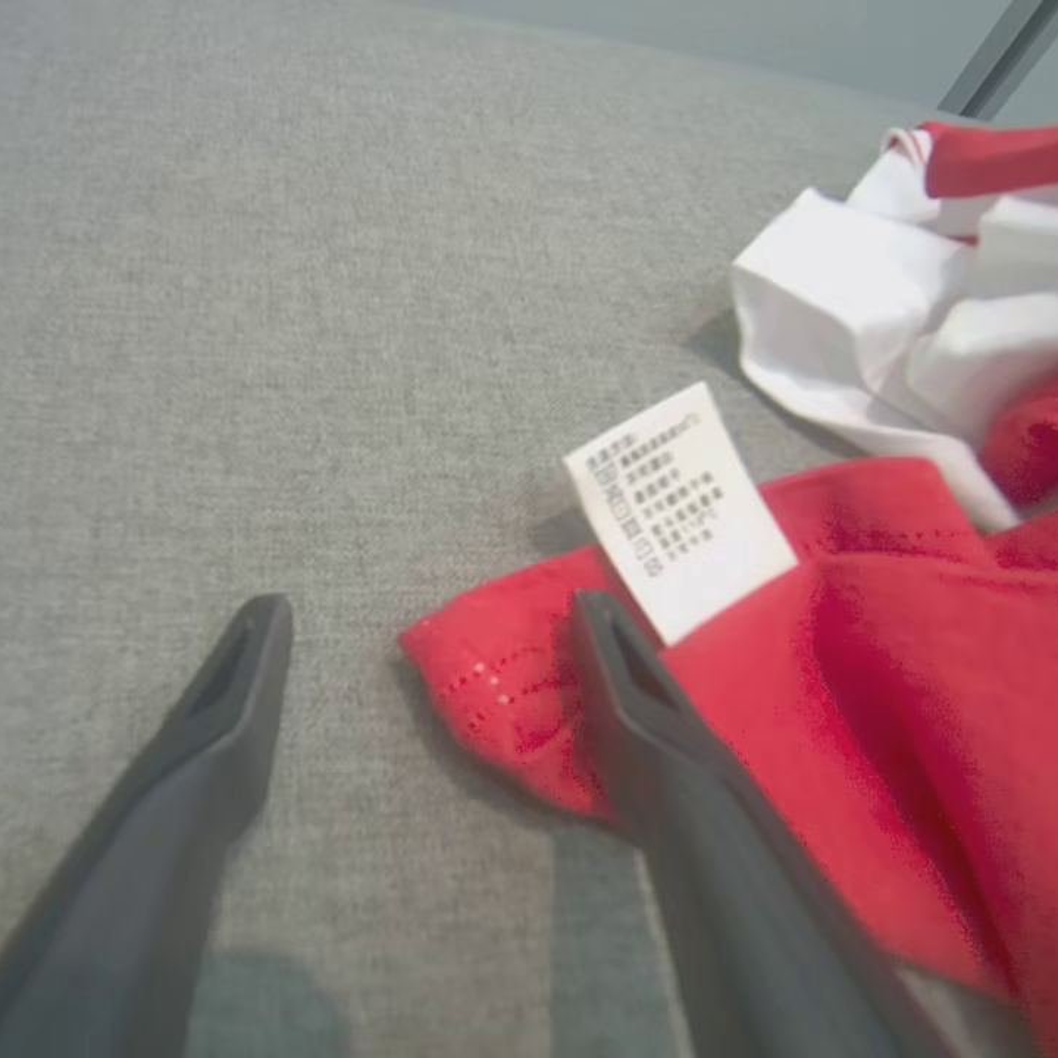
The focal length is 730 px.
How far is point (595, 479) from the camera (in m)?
0.106
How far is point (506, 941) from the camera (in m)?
0.091
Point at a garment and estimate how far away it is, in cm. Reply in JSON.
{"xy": [1045, 707], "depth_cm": 8.8}
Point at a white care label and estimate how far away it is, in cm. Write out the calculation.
Location: (678, 509)
Edges: (628, 418), (727, 607)
Apparent size = √((727 − 628)² + (607 − 418)²) = 213 px
Physical size ≈ 3.1 cm
Distance from the camera = focal length × physical size / apparent size = 730 × 3.1 / 213 = 10.6 cm
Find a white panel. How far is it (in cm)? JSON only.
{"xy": [857, 322], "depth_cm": 13.0}
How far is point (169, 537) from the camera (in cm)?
11.2
